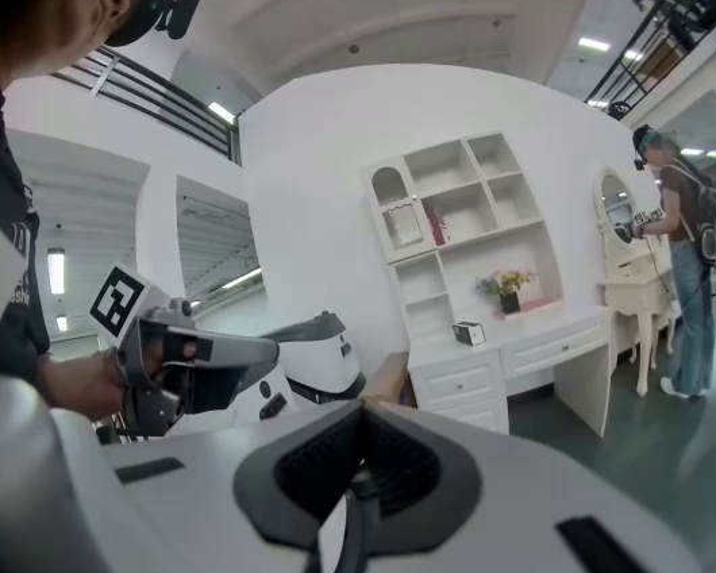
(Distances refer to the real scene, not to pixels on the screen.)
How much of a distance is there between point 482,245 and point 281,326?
1738 millimetres

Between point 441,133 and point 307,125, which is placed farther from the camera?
point 307,125

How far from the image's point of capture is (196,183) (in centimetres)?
133.6

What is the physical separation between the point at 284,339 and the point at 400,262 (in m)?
0.790

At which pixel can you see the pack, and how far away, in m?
(468, 334), 0.833 m

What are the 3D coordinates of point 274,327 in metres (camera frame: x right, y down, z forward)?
(-0.759, 0.366, 1.772)

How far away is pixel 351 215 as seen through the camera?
4.987 ft

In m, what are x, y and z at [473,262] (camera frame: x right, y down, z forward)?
(0.790, -0.174, 1.284)

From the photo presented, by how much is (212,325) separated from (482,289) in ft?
17.115

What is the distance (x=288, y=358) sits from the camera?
98.9cm

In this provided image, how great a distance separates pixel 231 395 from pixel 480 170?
1.475 m

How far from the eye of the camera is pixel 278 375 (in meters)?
0.658

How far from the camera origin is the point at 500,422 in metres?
0.694

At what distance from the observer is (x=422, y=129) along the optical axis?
1339 mm

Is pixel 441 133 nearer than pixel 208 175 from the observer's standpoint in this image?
Yes

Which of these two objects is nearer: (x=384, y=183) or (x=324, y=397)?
(x=324, y=397)

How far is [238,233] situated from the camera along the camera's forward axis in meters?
2.657

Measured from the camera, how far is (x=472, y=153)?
1.058 m
